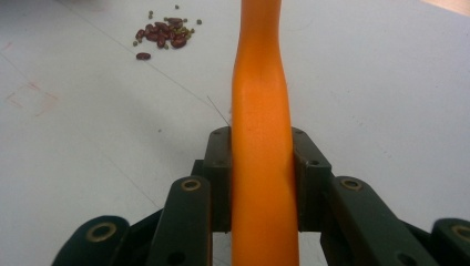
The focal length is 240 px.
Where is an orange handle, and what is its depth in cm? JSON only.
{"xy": [265, 237], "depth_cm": 7.6}
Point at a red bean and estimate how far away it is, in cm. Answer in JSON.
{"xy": [142, 55], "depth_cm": 25.1}
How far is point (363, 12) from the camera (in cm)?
29.6
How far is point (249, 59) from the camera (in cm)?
11.0
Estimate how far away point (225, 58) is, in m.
0.256
